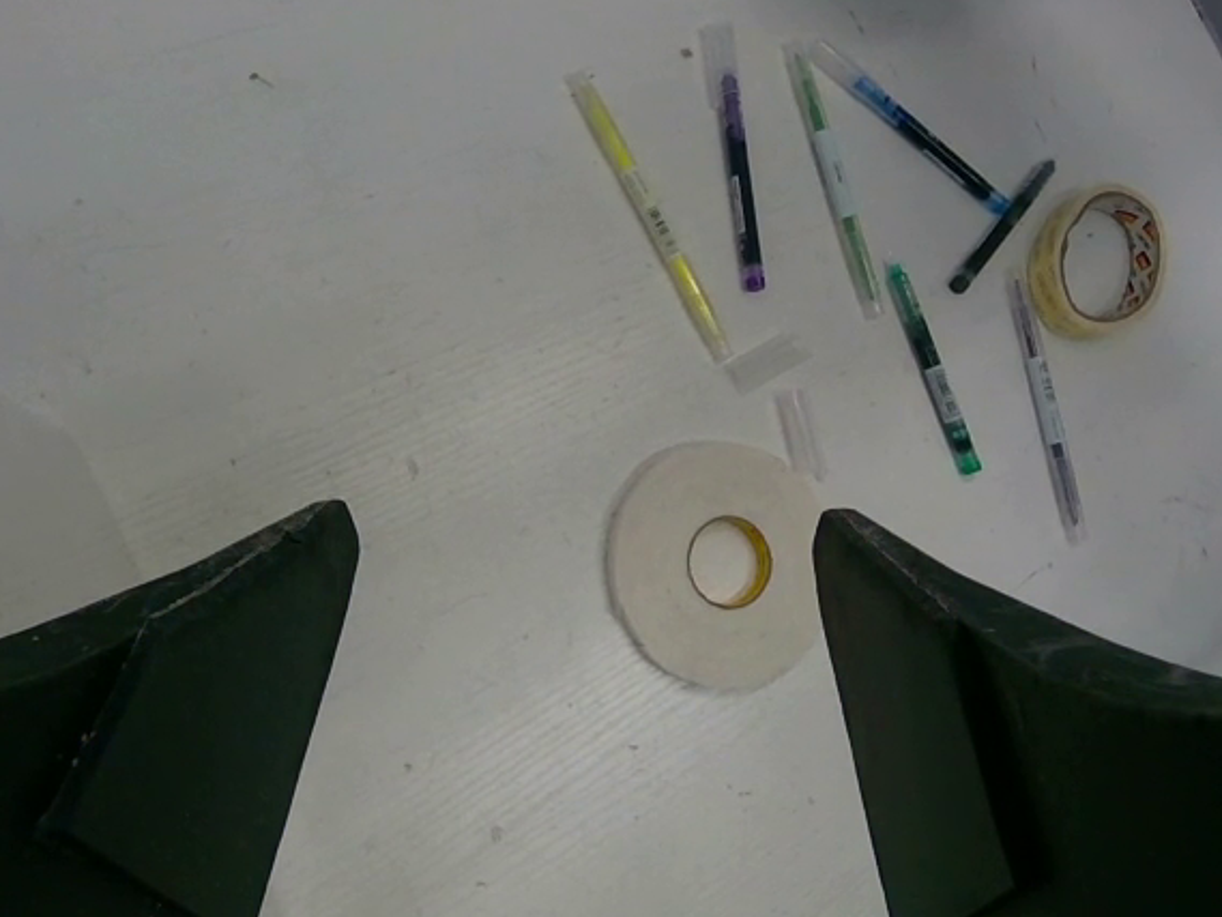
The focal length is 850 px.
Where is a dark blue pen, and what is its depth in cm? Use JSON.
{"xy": [720, 46], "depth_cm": 43.6}
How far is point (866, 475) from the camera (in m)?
0.42
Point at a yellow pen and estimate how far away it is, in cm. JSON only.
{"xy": [580, 84], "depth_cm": 40.6}
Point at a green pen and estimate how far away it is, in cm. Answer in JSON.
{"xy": [802, 74], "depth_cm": 44.7}
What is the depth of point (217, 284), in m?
0.34
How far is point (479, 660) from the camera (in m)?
0.35
